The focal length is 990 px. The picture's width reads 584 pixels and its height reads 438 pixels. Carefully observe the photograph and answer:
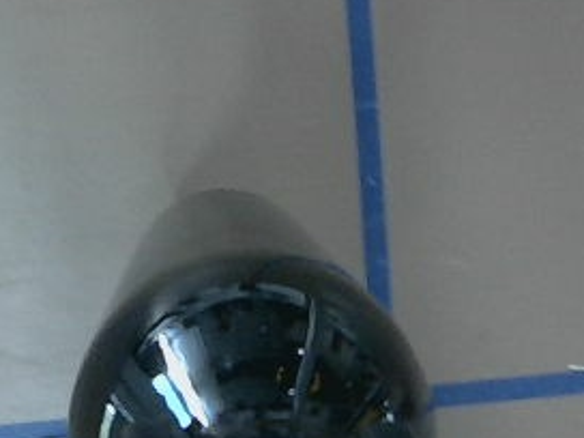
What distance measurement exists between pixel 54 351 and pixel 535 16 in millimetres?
235

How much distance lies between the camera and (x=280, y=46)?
0.391 meters

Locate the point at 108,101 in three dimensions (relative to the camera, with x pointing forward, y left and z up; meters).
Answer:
(0.387, 0.073, 0.046)

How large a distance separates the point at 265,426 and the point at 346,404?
0.77 inches

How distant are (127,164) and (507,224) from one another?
155 mm

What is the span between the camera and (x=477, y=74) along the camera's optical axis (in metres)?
0.402

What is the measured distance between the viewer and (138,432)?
0.514ft

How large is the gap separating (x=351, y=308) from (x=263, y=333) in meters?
0.020

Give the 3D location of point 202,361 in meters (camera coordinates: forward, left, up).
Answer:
(0.192, 0.017, -0.027)

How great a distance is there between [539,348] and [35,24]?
243mm

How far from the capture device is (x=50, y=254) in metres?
0.394

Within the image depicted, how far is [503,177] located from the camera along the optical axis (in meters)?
0.410

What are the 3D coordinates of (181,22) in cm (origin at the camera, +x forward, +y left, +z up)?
(38.5, 4.3, 7.7)

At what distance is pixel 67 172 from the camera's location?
1.278 ft

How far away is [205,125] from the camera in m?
0.393

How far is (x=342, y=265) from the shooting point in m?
0.408

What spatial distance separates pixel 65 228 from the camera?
0.393m
